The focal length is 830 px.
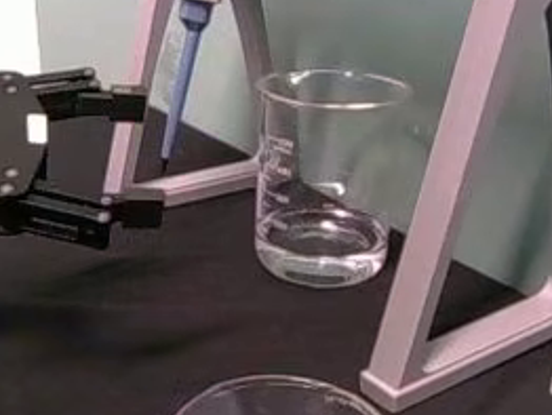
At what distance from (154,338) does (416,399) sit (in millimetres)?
144

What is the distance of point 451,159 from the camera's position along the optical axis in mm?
380

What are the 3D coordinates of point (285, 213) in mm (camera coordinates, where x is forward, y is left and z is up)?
(512, -5, -5)

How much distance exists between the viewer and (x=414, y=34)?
56.5 cm

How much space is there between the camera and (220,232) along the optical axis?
0.587m

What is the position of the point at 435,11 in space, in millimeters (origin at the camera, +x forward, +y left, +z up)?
(546, -101, 124)

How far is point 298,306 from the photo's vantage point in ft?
1.626

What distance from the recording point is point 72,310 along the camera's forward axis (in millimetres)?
475

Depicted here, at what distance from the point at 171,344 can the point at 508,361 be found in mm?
184

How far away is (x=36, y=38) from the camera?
105.9 centimetres

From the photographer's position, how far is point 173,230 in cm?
58.6

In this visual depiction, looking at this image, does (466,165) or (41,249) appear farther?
(41,249)

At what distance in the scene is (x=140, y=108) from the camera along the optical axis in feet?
1.379

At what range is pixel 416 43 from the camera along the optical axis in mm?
565

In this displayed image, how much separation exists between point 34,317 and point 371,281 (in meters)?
0.212

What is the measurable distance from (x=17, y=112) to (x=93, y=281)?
0.159 meters

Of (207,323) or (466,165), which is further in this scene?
(207,323)

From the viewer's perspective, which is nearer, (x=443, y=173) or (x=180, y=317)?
(x=443, y=173)

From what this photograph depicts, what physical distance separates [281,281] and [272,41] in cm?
24.0

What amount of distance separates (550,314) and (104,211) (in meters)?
0.266

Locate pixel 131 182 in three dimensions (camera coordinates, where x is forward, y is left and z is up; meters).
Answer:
(0.603, 0.105, 0.018)
